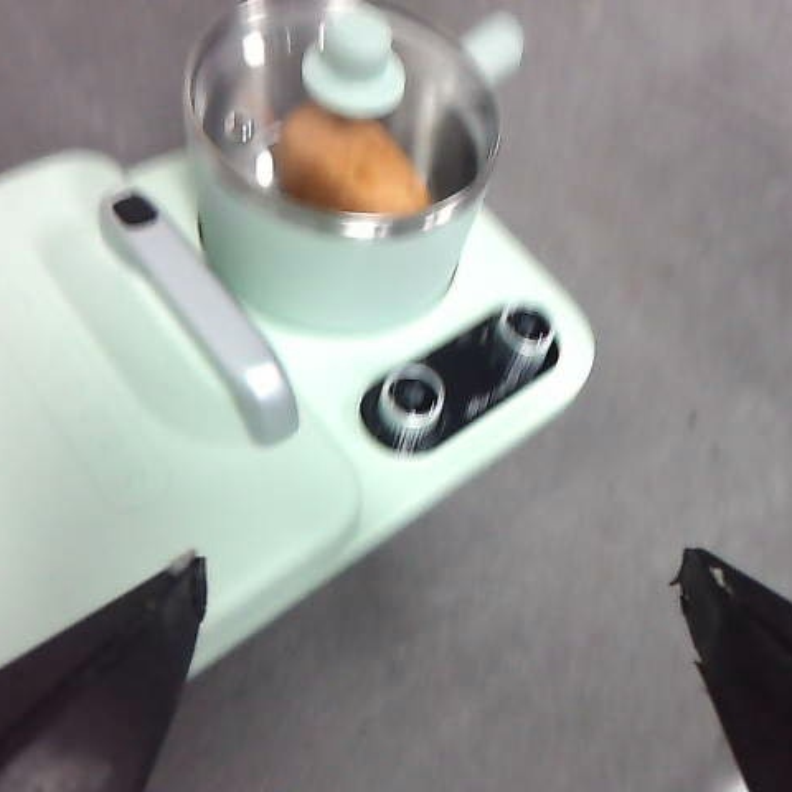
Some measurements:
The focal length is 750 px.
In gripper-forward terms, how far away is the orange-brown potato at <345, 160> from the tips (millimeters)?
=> Approximately 284 mm.
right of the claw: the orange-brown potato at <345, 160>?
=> No.
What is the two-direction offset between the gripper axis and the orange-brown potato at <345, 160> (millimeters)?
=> Left: 50 mm, up: 50 mm.
